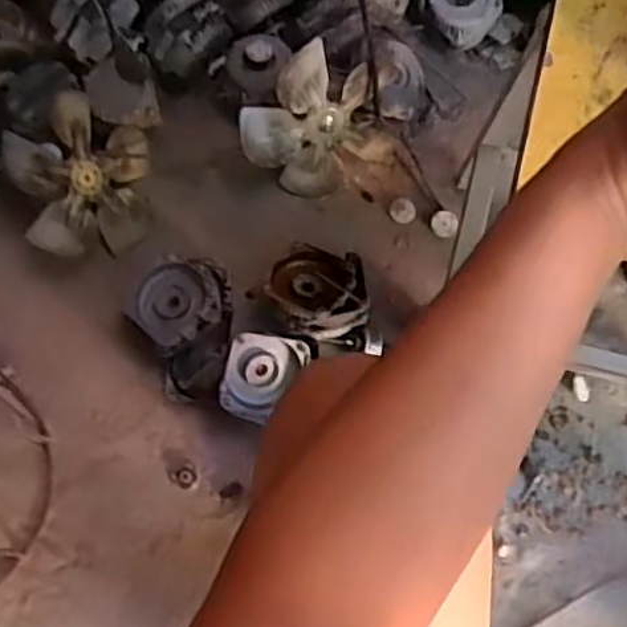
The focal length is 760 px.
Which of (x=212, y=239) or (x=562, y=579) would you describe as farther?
(x=212, y=239)

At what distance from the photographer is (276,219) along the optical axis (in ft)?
3.029

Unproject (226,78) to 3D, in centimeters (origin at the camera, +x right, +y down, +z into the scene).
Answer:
(-10.6, -28.3, 93.0)

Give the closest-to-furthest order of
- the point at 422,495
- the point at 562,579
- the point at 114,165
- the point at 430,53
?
the point at 422,495
the point at 562,579
the point at 114,165
the point at 430,53

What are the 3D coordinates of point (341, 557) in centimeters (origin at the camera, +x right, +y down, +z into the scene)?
(1.0, 8.7, 27.1)

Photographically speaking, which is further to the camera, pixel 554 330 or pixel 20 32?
pixel 20 32

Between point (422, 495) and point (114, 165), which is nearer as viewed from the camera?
point (422, 495)

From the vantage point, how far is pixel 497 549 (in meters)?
0.803

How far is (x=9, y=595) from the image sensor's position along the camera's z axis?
2.550 feet

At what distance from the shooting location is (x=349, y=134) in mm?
872

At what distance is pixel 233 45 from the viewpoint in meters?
0.898

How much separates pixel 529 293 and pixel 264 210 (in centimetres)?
66.4

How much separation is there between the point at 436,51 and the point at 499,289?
771mm

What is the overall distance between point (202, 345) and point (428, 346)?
591 mm

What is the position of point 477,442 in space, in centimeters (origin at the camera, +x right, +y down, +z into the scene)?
(6.2, 4.8, 28.5)

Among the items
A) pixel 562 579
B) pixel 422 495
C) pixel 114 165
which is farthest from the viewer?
pixel 114 165

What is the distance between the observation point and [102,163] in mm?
865

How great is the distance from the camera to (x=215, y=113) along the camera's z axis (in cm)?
93.1

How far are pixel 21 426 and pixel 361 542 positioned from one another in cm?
65.6

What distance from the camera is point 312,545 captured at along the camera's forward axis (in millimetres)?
272

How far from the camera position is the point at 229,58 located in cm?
89.0

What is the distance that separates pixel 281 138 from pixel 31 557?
516 mm

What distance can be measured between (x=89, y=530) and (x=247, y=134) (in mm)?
453
